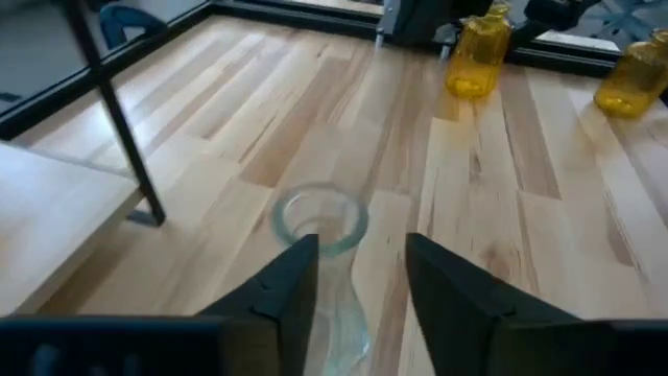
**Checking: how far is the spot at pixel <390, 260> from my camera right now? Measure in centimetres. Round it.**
27 cm

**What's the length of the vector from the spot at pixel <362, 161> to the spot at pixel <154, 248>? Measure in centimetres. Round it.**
20 cm

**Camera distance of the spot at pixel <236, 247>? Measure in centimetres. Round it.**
27 cm

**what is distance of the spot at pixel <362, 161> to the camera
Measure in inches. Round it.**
14 in

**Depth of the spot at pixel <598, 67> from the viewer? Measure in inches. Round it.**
20 in

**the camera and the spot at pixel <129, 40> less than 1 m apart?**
yes

